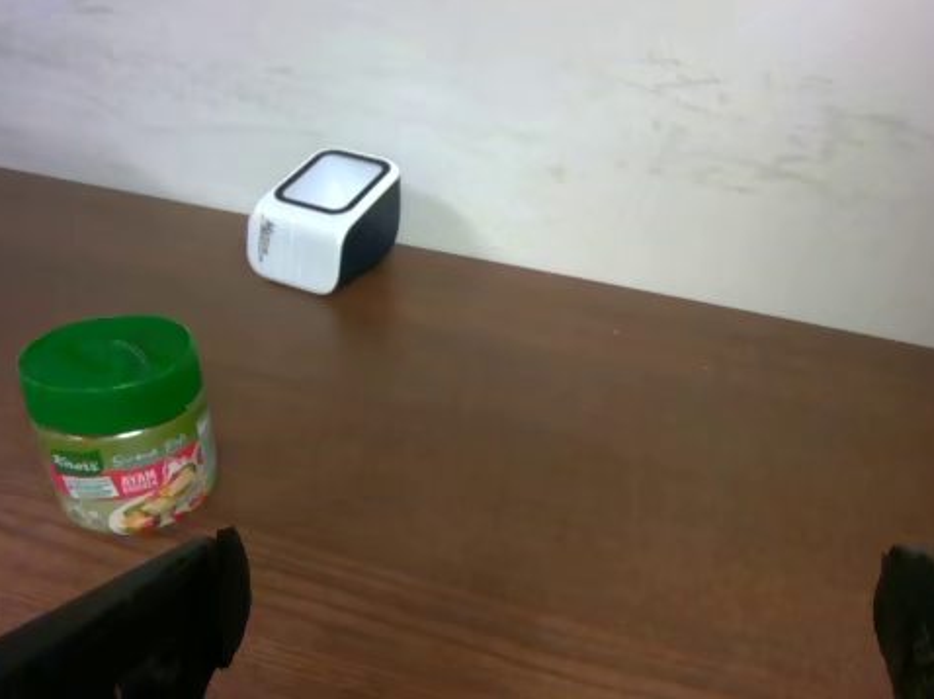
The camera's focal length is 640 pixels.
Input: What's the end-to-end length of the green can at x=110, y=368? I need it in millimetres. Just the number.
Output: 100
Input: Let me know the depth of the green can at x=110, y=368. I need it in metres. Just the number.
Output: 0.27
